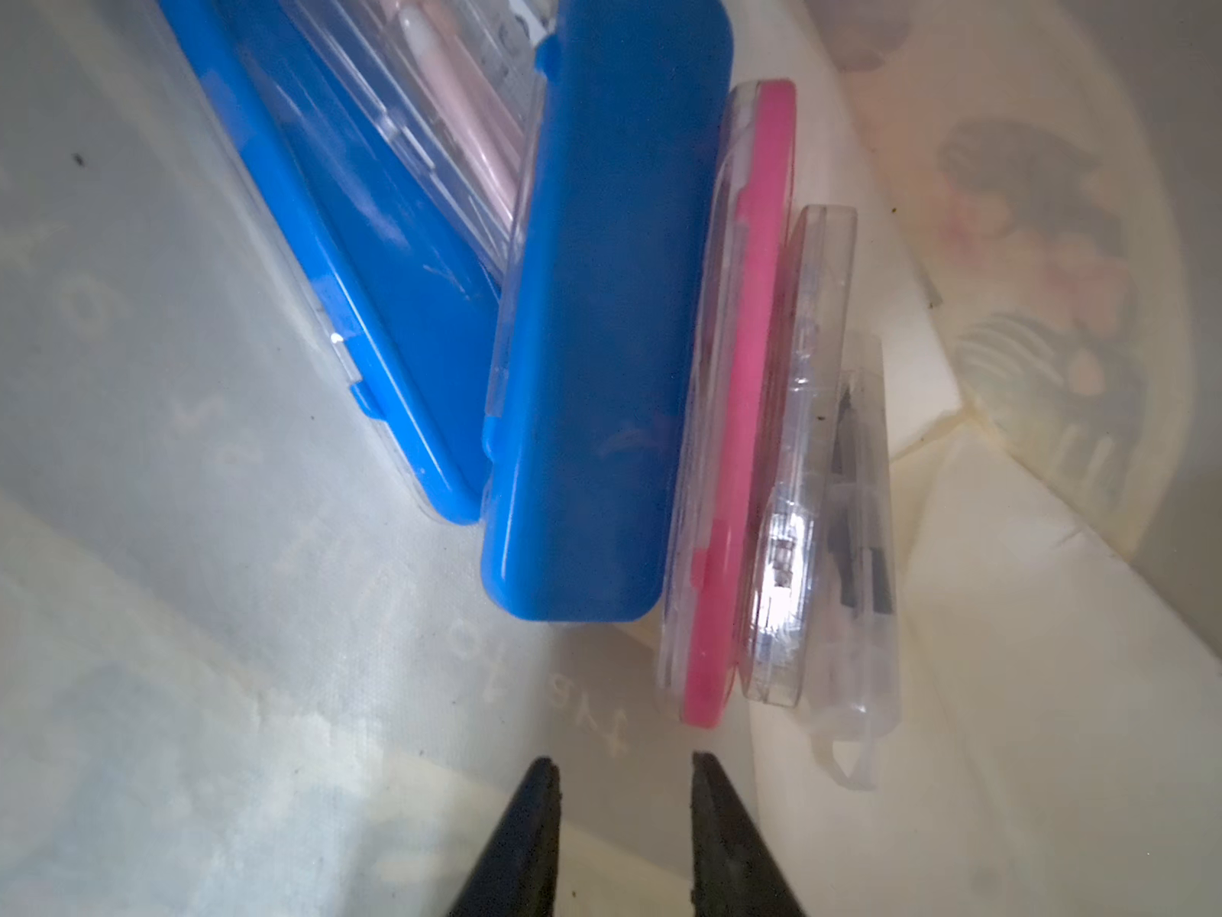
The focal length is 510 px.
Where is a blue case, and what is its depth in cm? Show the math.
Pixel: (402, 284)
Edge pixels: (302, 268), (433, 203)
Span in the image = sqrt((433 - 302)^2 + (268 - 203)^2) = 146 px
True span ≈ 3.5 cm
Distance = focal length * true span / span in the image = 510 * 3.5 / 146 = 12.2 cm
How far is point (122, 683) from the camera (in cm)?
8.8
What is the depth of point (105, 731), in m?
0.086
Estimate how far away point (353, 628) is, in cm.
12.3
